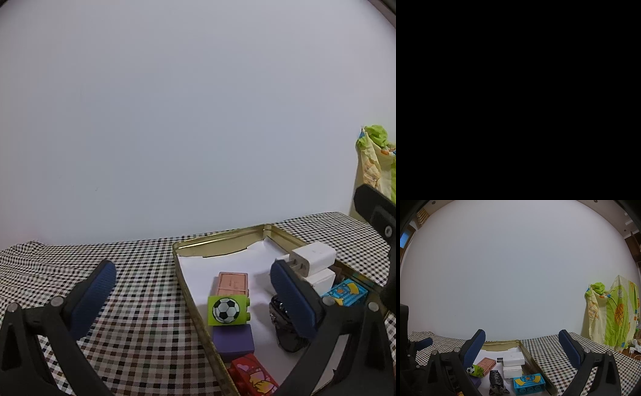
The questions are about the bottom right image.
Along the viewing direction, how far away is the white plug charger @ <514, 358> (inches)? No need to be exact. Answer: 6 inches
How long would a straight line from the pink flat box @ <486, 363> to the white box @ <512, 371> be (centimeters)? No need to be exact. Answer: 10 centimeters
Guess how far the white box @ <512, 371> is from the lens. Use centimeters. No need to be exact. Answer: 13 centimeters
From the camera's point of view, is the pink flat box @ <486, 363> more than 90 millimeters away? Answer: yes
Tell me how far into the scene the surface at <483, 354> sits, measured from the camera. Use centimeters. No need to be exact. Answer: 25 centimeters
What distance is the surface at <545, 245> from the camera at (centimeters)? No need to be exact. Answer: 38 centimeters
